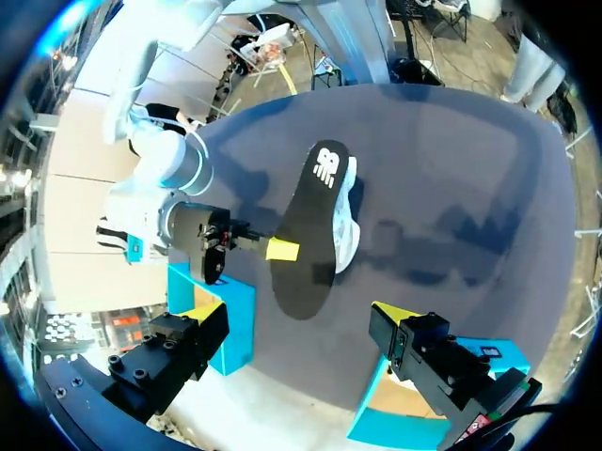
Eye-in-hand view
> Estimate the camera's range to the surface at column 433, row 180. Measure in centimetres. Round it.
approximately 36 cm
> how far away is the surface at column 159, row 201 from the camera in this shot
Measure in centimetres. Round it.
approximately 24 cm
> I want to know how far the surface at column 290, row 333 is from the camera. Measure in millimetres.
approximately 526 mm
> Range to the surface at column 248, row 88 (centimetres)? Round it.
approximately 179 cm
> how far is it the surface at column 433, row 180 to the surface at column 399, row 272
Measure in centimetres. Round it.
approximately 22 cm
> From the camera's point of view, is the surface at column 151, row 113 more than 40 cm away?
yes
